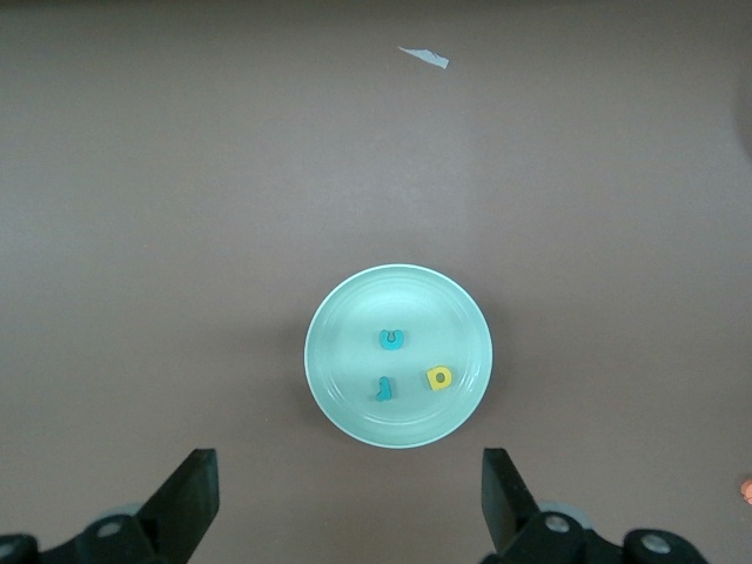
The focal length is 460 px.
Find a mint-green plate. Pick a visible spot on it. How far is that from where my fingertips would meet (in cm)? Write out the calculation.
Where the fingertips would meet: pixel (351, 459), depth ~ 16.4 cm
Mint-green plate: pixel (408, 299), depth ~ 49.3 cm
Forward = object depth - fingertip depth = 49.3 - 16.4 = 32.9 cm
Right of the fingertips ~ 4.1 cm
Down from the fingertips ~ -4.9 cm
Straight-line distance = sqrt(forward**2 + right**2 + down**2) = sqrt(32.9**2 + 4.1**2 + (-4.9)**2) = 33.5 cm
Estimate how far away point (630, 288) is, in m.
0.497
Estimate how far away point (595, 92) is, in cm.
47.9
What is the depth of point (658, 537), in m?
0.096
